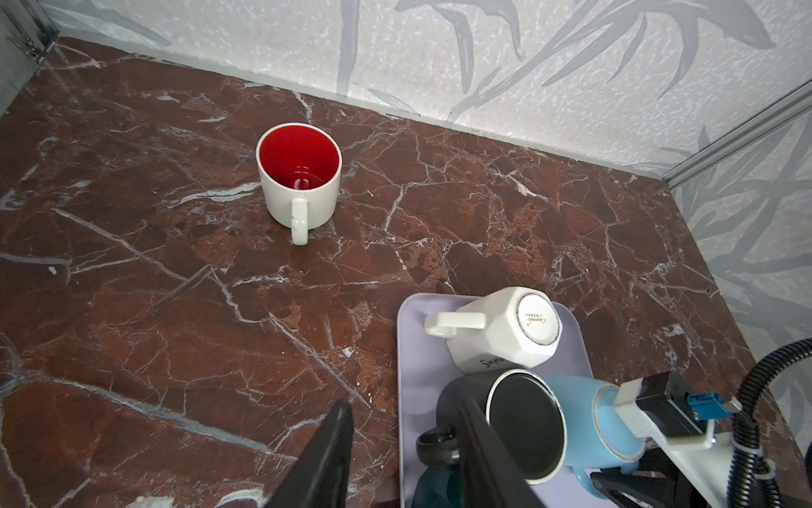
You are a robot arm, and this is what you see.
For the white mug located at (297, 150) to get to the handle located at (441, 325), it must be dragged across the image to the right.
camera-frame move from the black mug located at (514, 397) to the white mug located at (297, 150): 22.2 centimetres left, 23.0 centimetres up and 8.8 centimetres forward
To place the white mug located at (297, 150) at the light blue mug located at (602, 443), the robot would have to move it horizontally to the right in the image.
